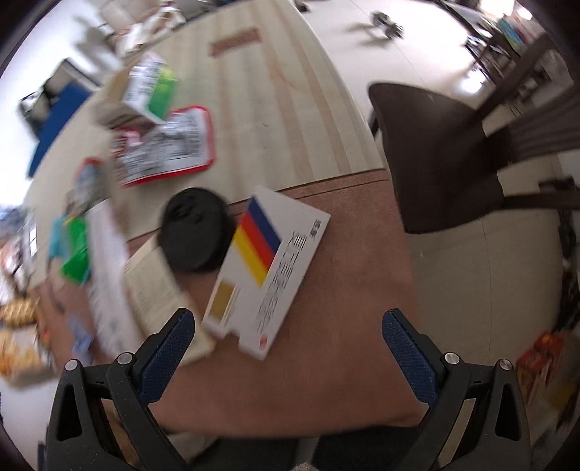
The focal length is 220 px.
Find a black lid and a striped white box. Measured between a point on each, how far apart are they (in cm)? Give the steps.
Black lid: at (195, 233), depth: about 19.6 cm
Striped white box: at (270, 272), depth: about 19.0 cm
Offset across the image: about 7.8 cm
Depth offset = 19.6 - 19.0 = 0.6 cm
Straight-line distance = sqrt(offset across the image^2 + depth offset^2) = sqrt(7.8^2 + 0.6^2) = 7.8 cm
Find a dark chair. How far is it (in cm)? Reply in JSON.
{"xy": [435, 155], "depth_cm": 44.6}
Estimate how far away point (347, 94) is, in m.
0.19
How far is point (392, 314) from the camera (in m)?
0.10
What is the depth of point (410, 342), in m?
0.07
